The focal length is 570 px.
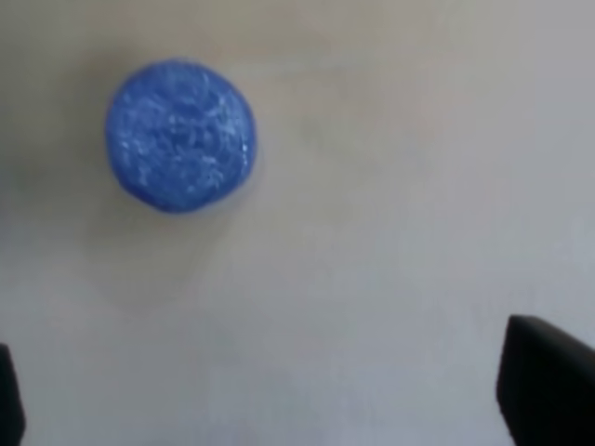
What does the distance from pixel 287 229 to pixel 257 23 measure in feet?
0.318

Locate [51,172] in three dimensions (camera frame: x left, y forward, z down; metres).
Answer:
(0.116, 0.265, -0.029)

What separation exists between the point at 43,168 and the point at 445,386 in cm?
21.8

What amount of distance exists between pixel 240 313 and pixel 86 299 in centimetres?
7.2

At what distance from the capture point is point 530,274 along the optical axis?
280 mm

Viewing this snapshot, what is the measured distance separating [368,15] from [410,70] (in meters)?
0.032

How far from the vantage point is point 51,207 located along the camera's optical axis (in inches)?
10.47

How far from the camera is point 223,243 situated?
0.271m

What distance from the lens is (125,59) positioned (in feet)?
0.868

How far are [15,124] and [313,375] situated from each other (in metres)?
0.182

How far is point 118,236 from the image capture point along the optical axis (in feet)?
0.881

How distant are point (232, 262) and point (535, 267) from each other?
0.147 metres

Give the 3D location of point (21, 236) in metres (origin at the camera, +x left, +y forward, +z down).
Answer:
(0.130, 0.266, 0.001)

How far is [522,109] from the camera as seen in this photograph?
276mm

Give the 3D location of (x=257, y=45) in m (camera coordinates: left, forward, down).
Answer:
(0.021, 0.268, -0.088)

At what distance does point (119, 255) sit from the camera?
269mm

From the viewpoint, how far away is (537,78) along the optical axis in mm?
276

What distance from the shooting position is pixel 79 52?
0.263 meters
